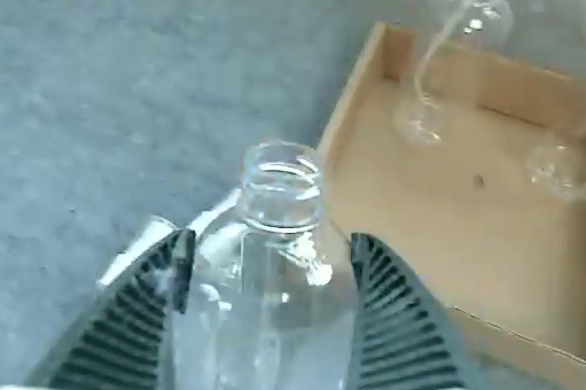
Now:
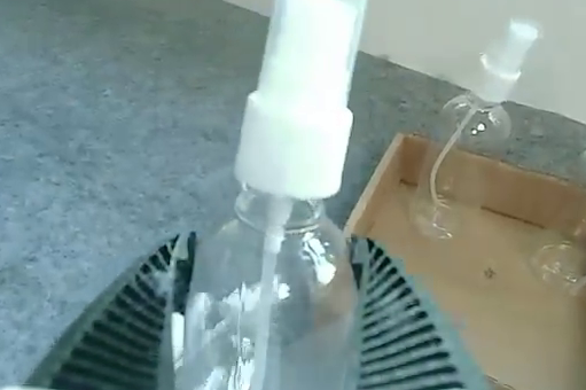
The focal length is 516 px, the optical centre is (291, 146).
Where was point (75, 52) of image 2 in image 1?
out of view
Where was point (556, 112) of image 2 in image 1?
out of view
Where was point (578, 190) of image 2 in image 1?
[581, 86]
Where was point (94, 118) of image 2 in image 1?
[24, 11]
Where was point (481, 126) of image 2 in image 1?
[476, 23]
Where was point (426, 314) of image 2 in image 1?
on the gripper
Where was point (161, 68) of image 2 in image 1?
out of view
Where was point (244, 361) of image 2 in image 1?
moved
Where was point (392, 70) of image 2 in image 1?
out of view
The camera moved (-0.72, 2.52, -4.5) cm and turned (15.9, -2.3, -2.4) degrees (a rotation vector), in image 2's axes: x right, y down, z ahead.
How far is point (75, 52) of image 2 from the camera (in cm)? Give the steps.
In image 1: out of view, so can't triangulate
Depth ≈ 51.0 cm
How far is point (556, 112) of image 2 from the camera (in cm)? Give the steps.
In image 1: out of view, so can't triangulate
Depth ≈ 45.4 cm
